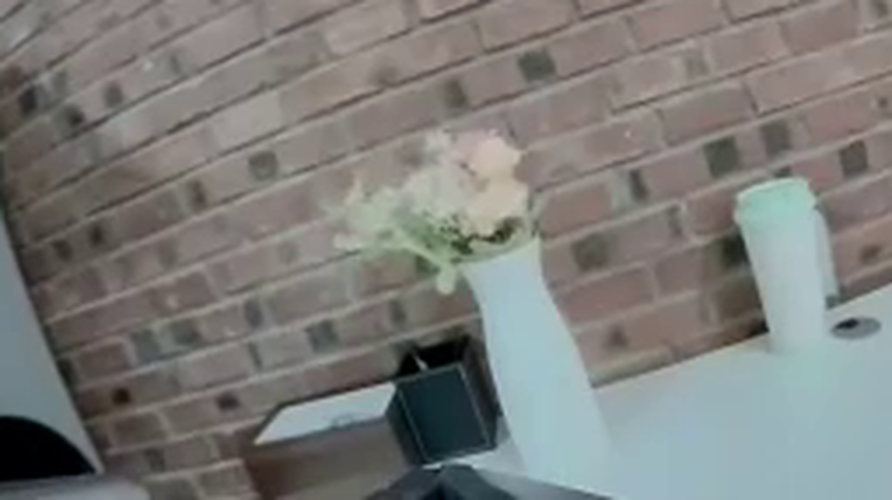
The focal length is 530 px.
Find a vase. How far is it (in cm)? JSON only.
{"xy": [536, 365], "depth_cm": 47.6}
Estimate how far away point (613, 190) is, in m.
0.62
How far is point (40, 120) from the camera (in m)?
0.69
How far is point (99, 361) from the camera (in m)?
0.73
